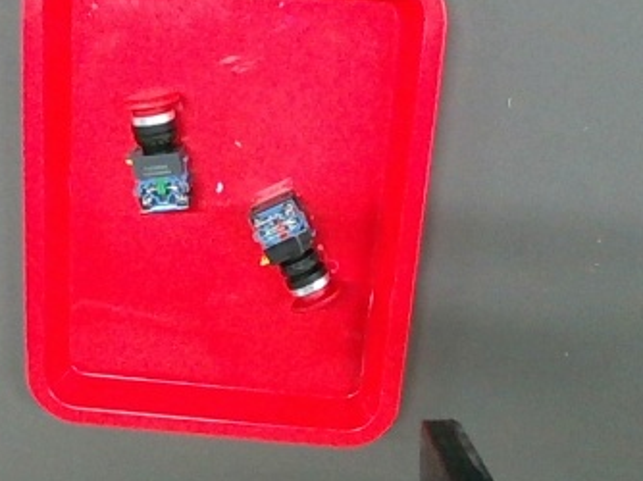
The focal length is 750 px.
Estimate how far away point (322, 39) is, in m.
0.491
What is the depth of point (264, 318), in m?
0.538
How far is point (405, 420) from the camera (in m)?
0.551
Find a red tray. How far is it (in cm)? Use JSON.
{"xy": [305, 60], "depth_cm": 49.5}
